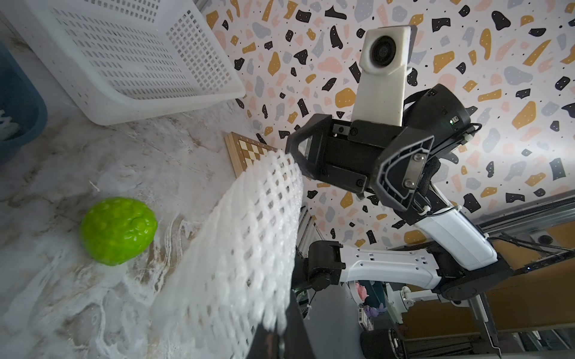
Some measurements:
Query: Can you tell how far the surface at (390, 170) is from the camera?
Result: 169 millimeters
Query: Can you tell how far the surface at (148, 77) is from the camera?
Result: 399 millimeters
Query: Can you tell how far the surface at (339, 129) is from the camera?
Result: 222 millimeters
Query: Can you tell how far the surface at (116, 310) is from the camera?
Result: 232 millimeters
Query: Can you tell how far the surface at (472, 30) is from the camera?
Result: 511 millimeters
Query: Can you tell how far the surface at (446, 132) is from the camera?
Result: 222 millimeters
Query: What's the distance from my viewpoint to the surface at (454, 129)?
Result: 218 millimeters
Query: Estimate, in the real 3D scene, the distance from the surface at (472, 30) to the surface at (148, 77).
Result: 772 millimeters
